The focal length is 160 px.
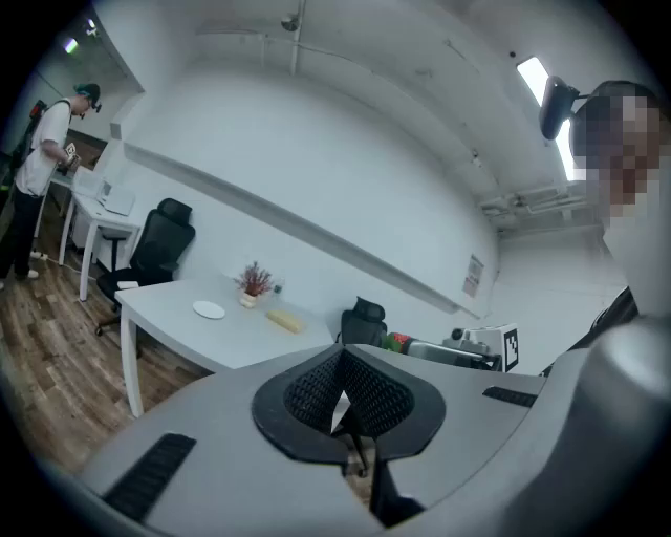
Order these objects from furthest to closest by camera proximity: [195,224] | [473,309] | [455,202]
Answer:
[473,309] → [455,202] → [195,224]

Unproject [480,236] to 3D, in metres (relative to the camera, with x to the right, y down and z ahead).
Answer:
(2.115, -0.472, 1.870)

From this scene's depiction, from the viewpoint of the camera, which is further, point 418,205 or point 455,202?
point 455,202

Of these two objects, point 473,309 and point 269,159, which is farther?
point 473,309

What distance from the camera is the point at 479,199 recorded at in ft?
5.91

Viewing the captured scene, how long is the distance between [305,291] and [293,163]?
1.14m

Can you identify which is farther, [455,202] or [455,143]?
[455,202]

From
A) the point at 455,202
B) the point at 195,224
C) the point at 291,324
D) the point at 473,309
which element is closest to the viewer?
the point at 291,324

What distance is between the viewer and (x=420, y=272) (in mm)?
1546

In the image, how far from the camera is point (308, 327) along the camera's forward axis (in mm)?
1033

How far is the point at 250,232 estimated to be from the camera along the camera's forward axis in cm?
126.2

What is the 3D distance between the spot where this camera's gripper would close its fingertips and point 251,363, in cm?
52.9

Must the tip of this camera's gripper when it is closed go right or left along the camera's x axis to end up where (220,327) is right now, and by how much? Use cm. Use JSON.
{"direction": "left", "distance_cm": 49.4}

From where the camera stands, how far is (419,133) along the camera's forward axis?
1416 mm

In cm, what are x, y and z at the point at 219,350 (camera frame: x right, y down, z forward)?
(-39.6, 27.6, 41.8)

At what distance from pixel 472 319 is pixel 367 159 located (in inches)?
109.34

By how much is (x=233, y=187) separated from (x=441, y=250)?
2216 mm

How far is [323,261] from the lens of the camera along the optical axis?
4.718 ft

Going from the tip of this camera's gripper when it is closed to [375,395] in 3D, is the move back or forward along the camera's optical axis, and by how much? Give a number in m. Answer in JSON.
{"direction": "back", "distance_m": 0.038}

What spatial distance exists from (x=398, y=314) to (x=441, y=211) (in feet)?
4.30

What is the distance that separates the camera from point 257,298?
911 millimetres

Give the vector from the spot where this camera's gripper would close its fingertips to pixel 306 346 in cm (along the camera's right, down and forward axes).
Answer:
(-17.3, 35.2, 64.8)

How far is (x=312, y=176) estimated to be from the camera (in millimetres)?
1236

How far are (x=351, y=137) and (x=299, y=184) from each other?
75.3cm

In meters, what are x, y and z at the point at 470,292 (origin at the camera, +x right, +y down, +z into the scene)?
(1.838, 0.336, 1.829)

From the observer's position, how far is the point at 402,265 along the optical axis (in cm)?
147.8

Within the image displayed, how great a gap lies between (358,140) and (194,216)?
1728mm
